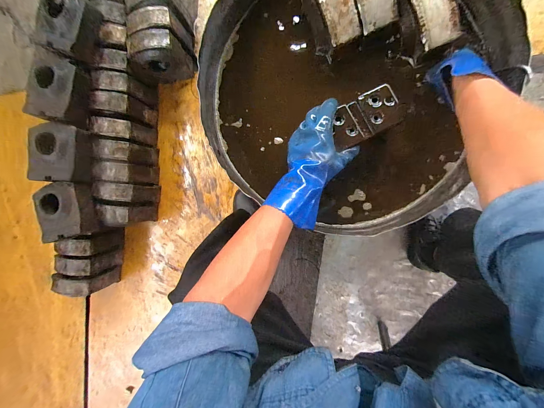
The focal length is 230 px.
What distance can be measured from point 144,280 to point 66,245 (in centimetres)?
32.2

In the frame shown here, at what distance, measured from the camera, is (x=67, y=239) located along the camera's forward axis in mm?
782

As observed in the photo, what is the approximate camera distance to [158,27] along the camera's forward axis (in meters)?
0.74

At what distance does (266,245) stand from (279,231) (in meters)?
0.03

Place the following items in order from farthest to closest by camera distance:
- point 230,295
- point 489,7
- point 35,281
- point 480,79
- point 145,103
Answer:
point 35,281
point 145,103
point 489,7
point 480,79
point 230,295

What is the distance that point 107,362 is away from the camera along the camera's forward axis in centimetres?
112.8

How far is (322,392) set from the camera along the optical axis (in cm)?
23.5

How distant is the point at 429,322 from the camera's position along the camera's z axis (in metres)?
0.45

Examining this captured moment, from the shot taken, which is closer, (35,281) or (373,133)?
(373,133)

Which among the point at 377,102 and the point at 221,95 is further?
the point at 221,95

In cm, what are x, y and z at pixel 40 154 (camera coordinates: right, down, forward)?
(-69.6, -14.8, 69.2)

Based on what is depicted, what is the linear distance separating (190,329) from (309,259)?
64.1 centimetres

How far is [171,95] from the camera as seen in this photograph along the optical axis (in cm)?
90.9

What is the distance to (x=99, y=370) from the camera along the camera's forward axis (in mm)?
1118

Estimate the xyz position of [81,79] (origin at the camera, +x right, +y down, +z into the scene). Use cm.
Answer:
(-62.8, -41.0, 76.0)

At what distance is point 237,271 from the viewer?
0.972 feet

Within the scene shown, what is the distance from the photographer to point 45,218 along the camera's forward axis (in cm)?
71.7

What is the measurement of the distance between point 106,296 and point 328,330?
0.98m

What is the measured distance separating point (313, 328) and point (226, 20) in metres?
0.94

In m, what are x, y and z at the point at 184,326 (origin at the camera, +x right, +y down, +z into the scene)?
(-0.090, 0.128, 0.239)

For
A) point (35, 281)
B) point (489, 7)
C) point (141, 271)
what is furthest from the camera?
point (35, 281)

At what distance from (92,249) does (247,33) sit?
0.88m

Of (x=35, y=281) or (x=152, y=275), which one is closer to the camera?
(x=152, y=275)
